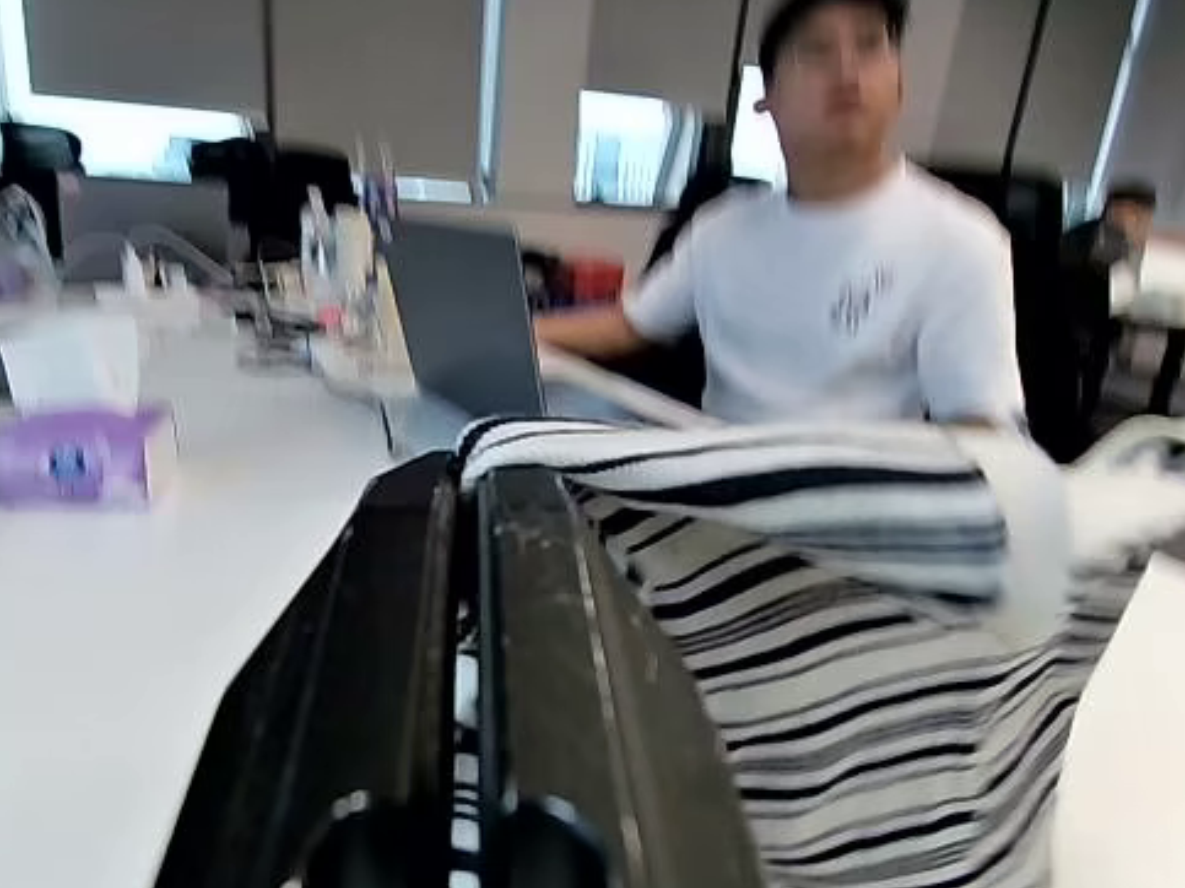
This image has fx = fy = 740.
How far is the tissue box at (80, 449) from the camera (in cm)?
62.2
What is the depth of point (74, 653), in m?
0.441
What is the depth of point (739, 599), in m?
0.114
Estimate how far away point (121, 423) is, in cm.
63.6
